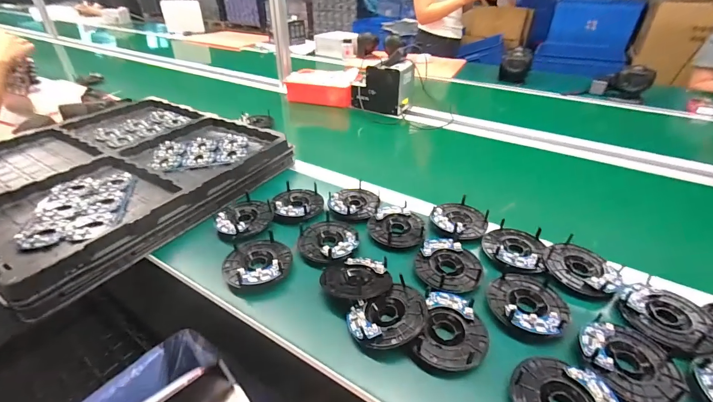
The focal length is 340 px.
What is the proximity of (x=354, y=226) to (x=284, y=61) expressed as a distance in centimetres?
97.1

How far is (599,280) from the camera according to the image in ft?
1.543

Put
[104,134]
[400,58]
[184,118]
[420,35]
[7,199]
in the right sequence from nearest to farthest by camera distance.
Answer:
[7,199] < [104,134] < [184,118] < [400,58] < [420,35]

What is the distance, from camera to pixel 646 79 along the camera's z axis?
3.769 feet

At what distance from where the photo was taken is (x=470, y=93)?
2.017 metres

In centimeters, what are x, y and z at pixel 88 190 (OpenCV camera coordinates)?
(-50.5, -1.9, 63.1)

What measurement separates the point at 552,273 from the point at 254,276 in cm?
43.9

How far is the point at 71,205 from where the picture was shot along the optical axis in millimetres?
588

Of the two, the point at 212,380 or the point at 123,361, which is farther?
the point at 123,361

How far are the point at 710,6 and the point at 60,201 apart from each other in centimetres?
291.9

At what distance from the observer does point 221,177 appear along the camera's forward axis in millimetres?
647

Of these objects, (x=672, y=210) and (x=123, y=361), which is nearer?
(x=123, y=361)

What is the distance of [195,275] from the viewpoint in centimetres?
56.7

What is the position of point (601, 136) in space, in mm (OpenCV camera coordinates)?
(1083, -285, 1482)

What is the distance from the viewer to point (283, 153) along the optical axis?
2.555 ft

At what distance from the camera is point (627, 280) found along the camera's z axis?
484 mm

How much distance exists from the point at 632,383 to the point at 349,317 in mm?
323

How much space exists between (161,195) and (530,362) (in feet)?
2.116

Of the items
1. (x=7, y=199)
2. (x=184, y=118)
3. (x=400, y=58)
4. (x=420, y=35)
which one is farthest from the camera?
(x=420, y=35)

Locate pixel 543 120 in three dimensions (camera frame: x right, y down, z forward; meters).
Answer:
(0.959, -0.411, 1.717)

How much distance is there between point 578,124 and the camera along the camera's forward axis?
1.558 metres

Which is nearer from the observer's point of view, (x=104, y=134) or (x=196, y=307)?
(x=196, y=307)

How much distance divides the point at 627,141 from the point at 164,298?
5.762ft
